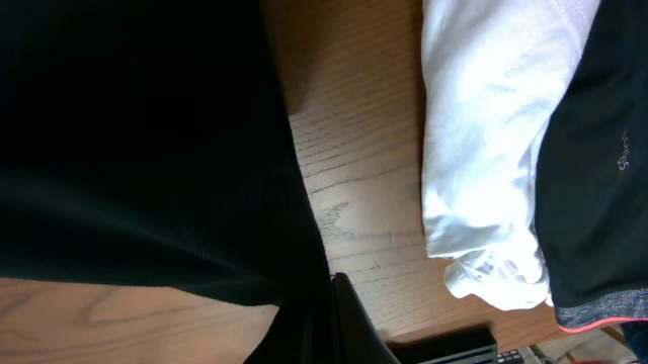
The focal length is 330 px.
From the camera, how far is the surface at [346, 58]? A rough figure will do.
0.20 m from the camera.
Range to the surface at [550, 255]? A rough figure will do.
Looks like 0.26 m.
farther from camera: the surface at [500, 257] than the surface at [395, 49]? Answer yes or no.
yes
Can you tell if the surface at [639, 256] is more than 0.5 m away from the camera? Answer yes or no.
no
Give me the depth of the surface at [596, 26]. A rough figure will do.
Approximately 0.17 m.
What's the camera depth reading for the surface at [432, 54]? A rough figure will do.
About 0.17 m from the camera.
In the actual world, the surface at [346, 58] is how far from the surface at [500, 257]? A rough figure will do.
About 0.17 m.
